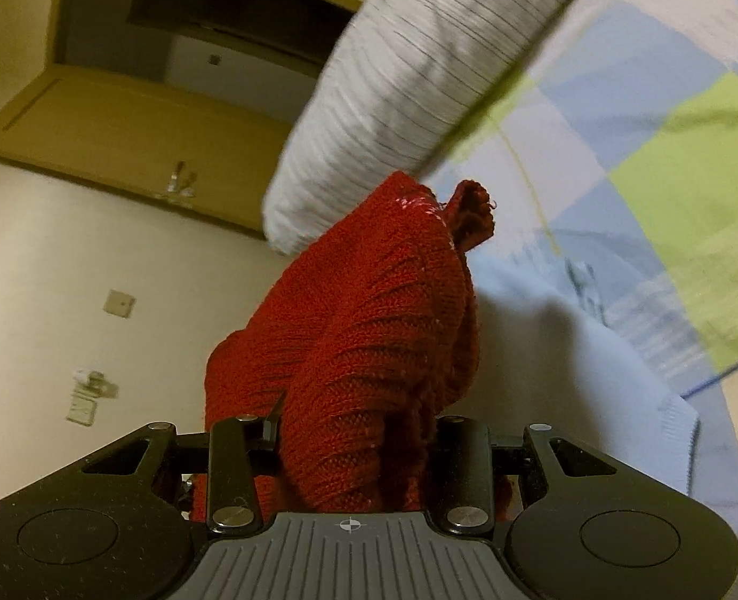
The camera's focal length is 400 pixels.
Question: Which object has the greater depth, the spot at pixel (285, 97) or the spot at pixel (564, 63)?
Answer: The spot at pixel (285, 97).

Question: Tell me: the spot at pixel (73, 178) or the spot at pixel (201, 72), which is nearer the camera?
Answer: The spot at pixel (73, 178).

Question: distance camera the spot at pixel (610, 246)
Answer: 18.6 cm.

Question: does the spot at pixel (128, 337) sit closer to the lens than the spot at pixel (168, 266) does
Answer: Yes.

